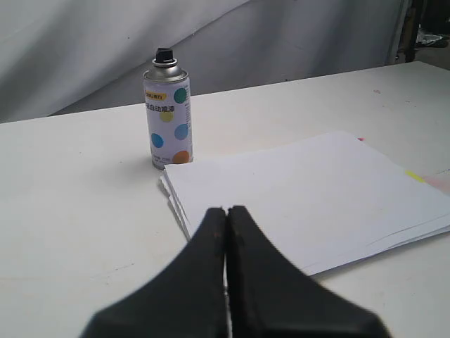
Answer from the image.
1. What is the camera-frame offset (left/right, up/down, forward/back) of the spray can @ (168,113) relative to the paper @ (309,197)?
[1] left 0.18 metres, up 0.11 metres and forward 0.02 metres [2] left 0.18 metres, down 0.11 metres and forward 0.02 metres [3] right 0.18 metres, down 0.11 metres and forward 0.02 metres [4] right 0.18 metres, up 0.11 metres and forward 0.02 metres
1
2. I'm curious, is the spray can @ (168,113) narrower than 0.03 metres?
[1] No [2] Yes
1
